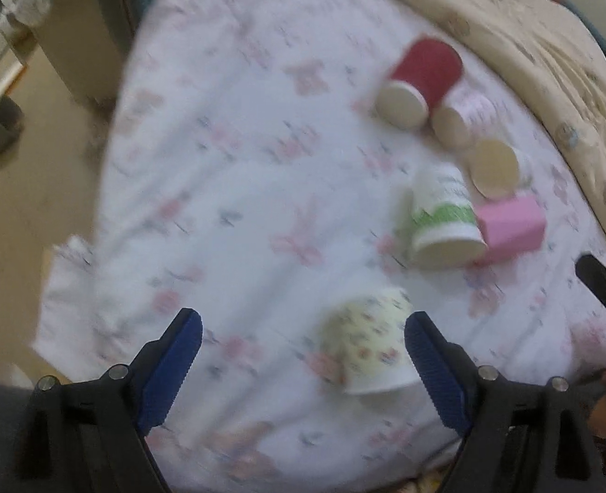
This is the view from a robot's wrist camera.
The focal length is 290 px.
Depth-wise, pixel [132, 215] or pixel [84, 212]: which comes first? pixel [132, 215]
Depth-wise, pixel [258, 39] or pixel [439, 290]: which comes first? pixel [439, 290]
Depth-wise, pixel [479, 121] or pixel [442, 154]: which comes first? pixel [479, 121]
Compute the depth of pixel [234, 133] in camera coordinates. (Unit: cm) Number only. 26.4
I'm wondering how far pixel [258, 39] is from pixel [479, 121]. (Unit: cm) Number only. 29.4
